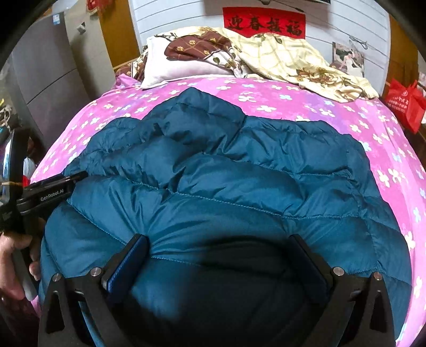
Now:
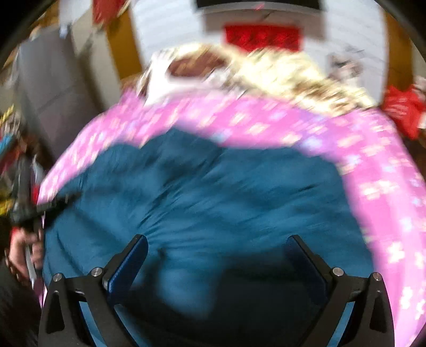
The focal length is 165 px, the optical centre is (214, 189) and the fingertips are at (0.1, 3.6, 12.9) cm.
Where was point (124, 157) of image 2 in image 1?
[120, 136]
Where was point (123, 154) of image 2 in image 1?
[118, 134]
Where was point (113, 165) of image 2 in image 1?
[107, 145]
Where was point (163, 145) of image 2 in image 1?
[171, 114]
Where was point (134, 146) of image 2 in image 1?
[131, 125]
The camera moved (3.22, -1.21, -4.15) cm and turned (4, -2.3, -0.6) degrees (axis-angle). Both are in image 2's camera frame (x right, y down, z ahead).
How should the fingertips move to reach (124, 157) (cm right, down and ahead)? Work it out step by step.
In image 1: (120, 136)
Lens distortion: too large to triangulate
Depth ≈ 26.0 cm
Right of the camera ≈ -16.1 cm
Down from the camera ≈ -5.7 cm
From the fingertips = (right, down, depth) - fingertips = (-16.1, -5.7, 26.0) - (0.1, 3.6, 12.9) = (-16.2, -9.3, 13.1) cm
Between the fingers? no
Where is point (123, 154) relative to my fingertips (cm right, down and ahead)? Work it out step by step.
In image 1: (118, 134)
Lens distortion: too large to triangulate
Depth ≈ 26.6 cm
Right of the camera ≈ -16.8 cm
Down from the camera ≈ -6.3 cm
From the fingertips = (right, down, depth) - fingertips = (-16.8, -6.3, 26.6) - (0.1, 3.6, 12.9) = (-16.9, -9.9, 13.7) cm
Between the fingers? no
